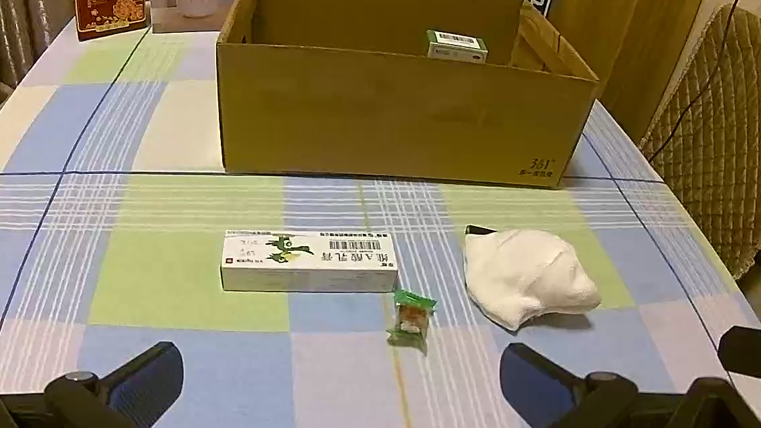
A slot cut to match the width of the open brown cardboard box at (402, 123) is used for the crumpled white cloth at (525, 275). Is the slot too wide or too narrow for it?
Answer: too wide
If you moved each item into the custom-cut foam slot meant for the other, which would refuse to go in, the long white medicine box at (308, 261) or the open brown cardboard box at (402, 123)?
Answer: the open brown cardboard box
